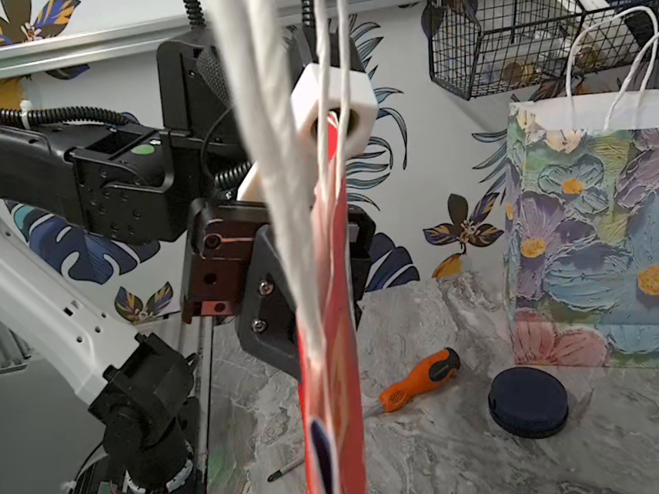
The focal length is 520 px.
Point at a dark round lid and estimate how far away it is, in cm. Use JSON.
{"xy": [526, 397], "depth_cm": 55.8}
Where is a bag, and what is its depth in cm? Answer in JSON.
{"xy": [638, 178], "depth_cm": 50.0}
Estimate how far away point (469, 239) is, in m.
0.868
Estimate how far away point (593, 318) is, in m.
0.579
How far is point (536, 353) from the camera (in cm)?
61.8
